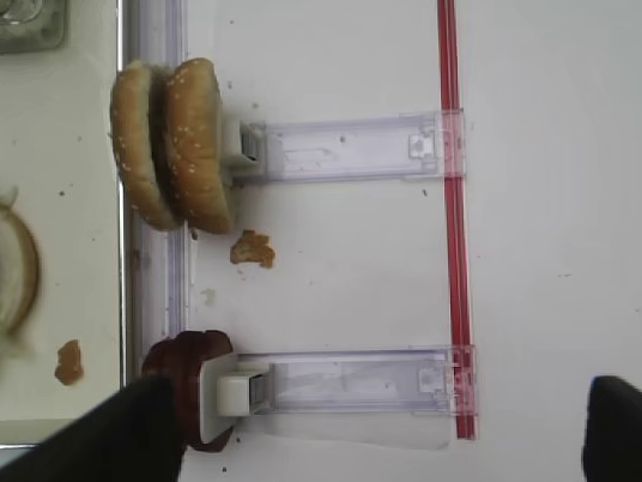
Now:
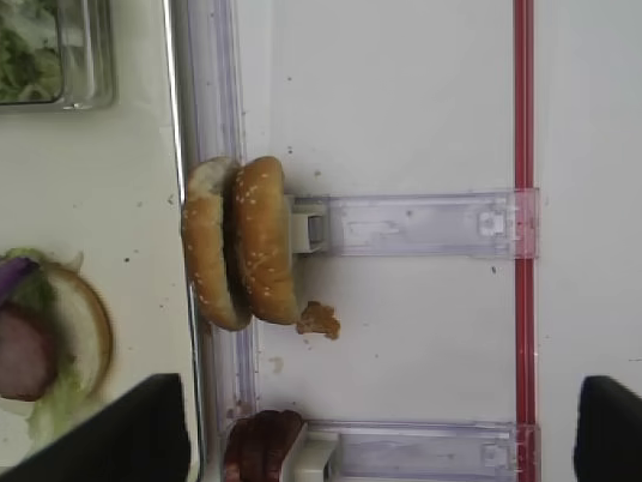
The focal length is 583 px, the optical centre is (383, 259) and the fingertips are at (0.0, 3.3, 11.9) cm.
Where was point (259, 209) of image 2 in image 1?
[187, 87]
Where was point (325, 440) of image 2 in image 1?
[255, 368]
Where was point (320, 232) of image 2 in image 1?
[255, 151]
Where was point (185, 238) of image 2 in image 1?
[112, 105]
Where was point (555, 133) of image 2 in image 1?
[476, 60]
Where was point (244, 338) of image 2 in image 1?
[177, 271]
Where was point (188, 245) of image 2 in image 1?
[114, 111]
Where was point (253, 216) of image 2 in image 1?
[181, 94]
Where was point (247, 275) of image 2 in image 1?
[173, 154]
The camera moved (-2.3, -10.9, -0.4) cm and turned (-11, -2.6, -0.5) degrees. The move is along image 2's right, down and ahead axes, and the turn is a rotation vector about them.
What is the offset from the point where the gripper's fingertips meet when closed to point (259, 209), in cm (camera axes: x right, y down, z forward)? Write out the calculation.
Same point in image 1: (187, 87)
Lens distortion: small
Corrected for the turn = (187, 87) rotated by (11, 2.6, 0.5) degrees = (204, -42)
Shift in y = -42 - 209 = -251 px
Pixels from centre = -42 - 259 = -301 px
Depth = (focal length * move down - pixels from centre * move ahead) / shift = (583 * (-10.9) - (-301) * (-0.4)) / (-251) = (-6354.7 - 120.4) / (-251) = -6475.1 / (-251) = 25.8 cm
Right of the camera = (x - centre x) * depth / focal length = (259 - 383) * 25.8 / 583 = -5.5 cm
Down from the camera = (y - centre y) * depth / focal length = (209 - 259) * 25.8 / 583 = -2.2 cm
Offset = (right, down, depth) - fingertips = (-5.5, -2.2, 25.8) - (0.0, 3.3, 11.9) = (-5.5, -5.5, 13.9) cm
Between the fingers? no
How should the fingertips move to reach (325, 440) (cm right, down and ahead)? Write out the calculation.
Same point in image 1: (255, 368)
Lens distortion: small
Corrected for the turn = (255, 368) rotated by (11, 2.6, 0.5) degrees = (284, 253)
Shift in y = 253 - 440 = -187 px
Pixels from centre = 253 - 259 = -6 px
Depth = (focal length * move down - pixels from centre * move ahead) / shift = (583 * (-10.9) - (-6) * (-0.4)) / (-187) = (-6354.7 - 2.4) / (-187) = -6357.1 / (-187) = 34.0 cm
Right of the camera = (x - centre x) * depth / focal length = (325 - 383) * 34.0 / 583 = -3.4 cm
Down from the camera = (y - centre y) * depth / focal length = (440 - 259) * 34.0 / 583 = 10.6 cm
Offset = (right, down, depth) - fingertips = (-3.4, 10.6, 34.0) - (0.0, 3.3, 11.9) = (-3.4, 7.3, 22.1) cm
Between the fingers? no
